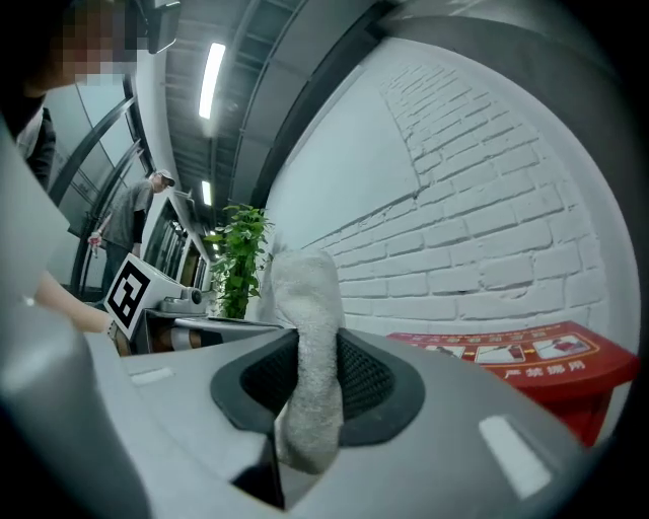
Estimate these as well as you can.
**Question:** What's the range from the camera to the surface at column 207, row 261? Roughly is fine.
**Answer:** 520 cm

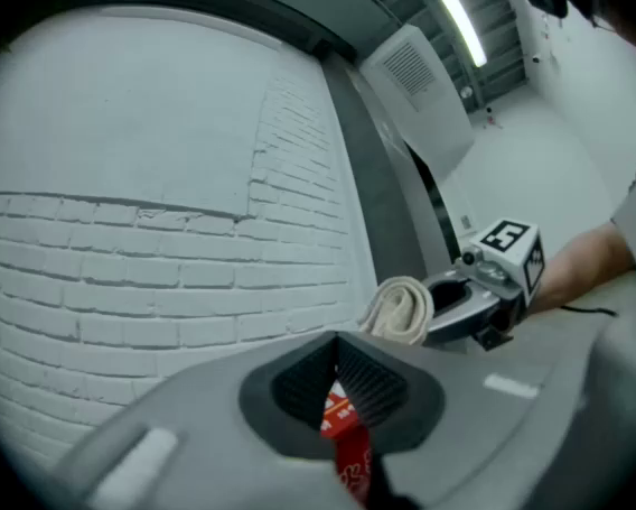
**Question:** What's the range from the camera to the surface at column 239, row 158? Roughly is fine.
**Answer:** 46 cm

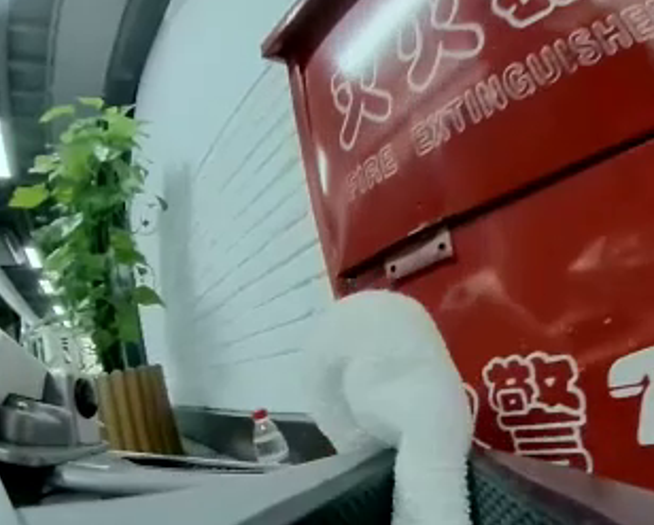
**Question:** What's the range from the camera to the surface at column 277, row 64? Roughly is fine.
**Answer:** 78 cm

